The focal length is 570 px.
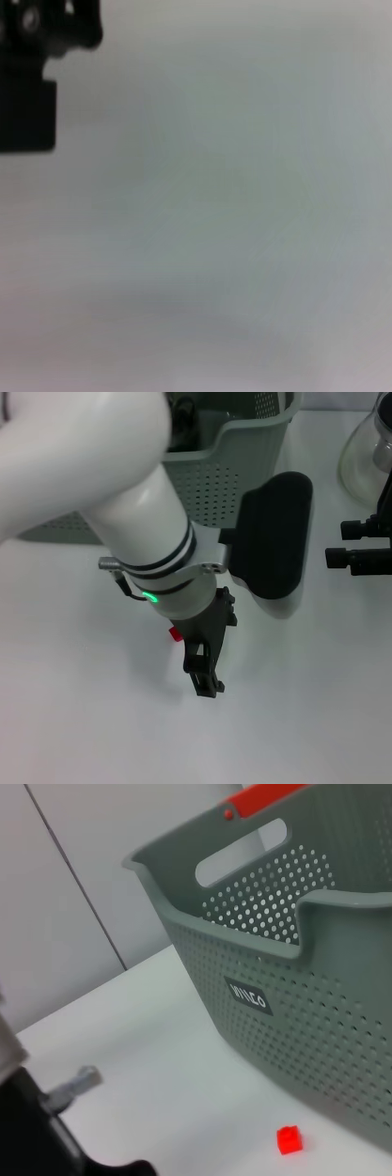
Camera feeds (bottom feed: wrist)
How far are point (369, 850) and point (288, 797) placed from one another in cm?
9.9

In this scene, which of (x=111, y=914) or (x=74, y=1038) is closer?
(x=74, y=1038)

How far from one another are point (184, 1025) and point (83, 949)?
0.268 m

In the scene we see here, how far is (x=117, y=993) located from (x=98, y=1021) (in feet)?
0.202

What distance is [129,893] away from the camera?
815 mm

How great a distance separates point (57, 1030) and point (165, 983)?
146mm

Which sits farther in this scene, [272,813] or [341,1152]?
[272,813]

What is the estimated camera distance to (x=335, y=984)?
0.284 meters

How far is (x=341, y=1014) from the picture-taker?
296 mm

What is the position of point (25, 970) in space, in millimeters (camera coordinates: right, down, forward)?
(-229, -12, 790)

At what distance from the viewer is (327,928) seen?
0.843 feet

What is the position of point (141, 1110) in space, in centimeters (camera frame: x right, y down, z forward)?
(-4.8, 11.6, 51.0)

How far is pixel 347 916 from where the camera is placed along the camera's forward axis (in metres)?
0.240

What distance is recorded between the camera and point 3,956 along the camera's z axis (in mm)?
774

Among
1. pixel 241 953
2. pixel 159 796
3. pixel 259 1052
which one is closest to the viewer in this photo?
pixel 241 953

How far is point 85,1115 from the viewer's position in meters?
0.541

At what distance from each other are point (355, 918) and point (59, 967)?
2.049 ft

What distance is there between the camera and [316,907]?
25.1 cm

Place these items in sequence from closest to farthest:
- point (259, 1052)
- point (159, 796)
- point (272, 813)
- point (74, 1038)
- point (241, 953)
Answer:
point (241, 953)
point (259, 1052)
point (272, 813)
point (74, 1038)
point (159, 796)

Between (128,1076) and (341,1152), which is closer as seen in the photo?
(341,1152)

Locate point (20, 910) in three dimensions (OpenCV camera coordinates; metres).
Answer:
(-0.227, -0.090, 0.765)

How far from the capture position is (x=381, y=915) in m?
0.224

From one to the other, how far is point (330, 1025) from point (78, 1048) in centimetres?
40.9
